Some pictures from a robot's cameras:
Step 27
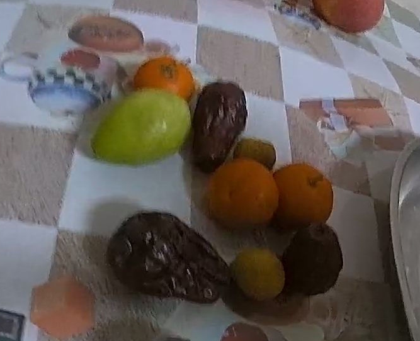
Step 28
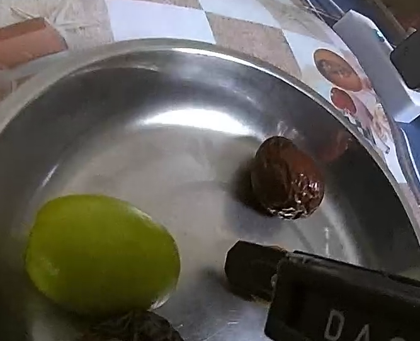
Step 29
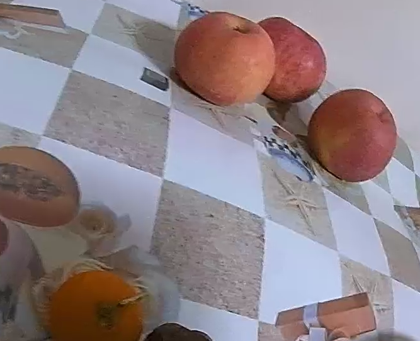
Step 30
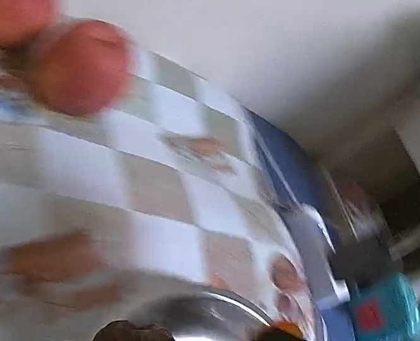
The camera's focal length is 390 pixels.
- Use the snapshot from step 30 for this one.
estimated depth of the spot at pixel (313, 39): 51 cm
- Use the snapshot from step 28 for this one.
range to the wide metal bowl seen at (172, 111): 18 cm
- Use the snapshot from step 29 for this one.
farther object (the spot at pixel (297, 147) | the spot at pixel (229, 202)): the spot at pixel (297, 147)
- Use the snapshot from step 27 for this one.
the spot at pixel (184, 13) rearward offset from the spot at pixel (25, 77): 7 cm
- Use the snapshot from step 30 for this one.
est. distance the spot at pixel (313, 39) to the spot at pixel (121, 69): 33 cm
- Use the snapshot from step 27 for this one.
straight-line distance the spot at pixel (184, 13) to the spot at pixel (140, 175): 16 cm
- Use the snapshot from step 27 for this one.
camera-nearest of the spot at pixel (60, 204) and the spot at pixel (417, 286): the spot at pixel (60, 204)
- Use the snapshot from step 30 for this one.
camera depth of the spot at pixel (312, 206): 57 cm
